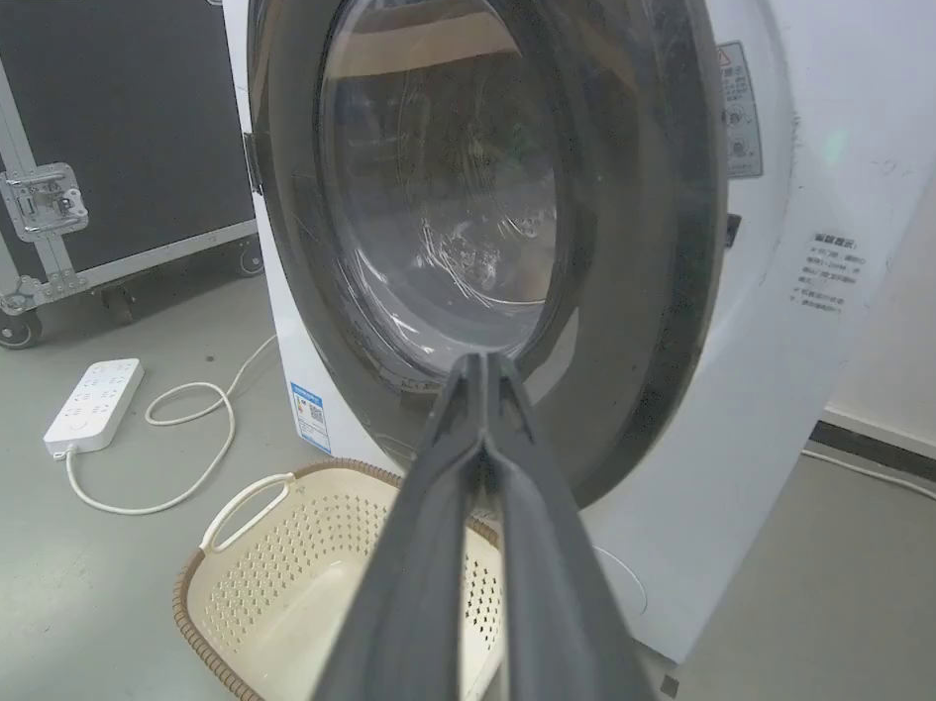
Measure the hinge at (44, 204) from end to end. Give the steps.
True size ≈ 12.1 cm
Edges: (35, 167), (52, 234)
Size in pixels = √((52 − 35)² + (234 − 167)²) = 69 px
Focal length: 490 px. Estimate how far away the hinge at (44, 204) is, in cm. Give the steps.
Distance from the camera = focal length × true size / size in pixels = 490 × 12.1 / 69 = 85.9 cm
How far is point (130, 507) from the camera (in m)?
0.694
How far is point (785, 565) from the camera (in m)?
0.644
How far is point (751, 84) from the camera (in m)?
0.284
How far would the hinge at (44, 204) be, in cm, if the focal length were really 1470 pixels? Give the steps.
Distance from the camera = focal length × true size / size in pixels = 1470 × 12.1 / 69 = 257.8 cm
